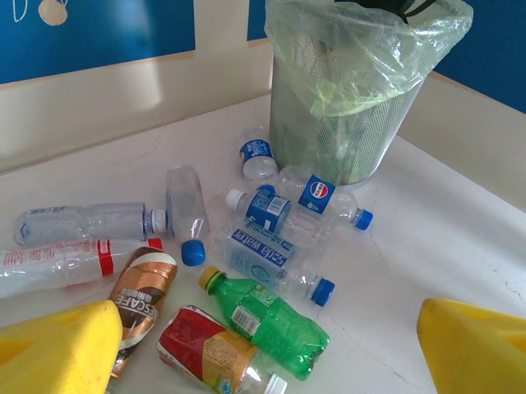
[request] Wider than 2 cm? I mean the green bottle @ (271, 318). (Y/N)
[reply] Y.
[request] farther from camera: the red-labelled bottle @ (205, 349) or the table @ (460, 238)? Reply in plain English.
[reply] When the red-labelled bottle @ (205, 349) and the table are compared by camera distance, the farther is the table.
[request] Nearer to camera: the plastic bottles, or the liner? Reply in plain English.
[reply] For the plastic bottles versus the liner, closer to the camera is the liner.
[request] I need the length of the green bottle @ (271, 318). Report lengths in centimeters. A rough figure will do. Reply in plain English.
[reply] The true length of the green bottle @ (271, 318), not its pixel size, is 15 cm.
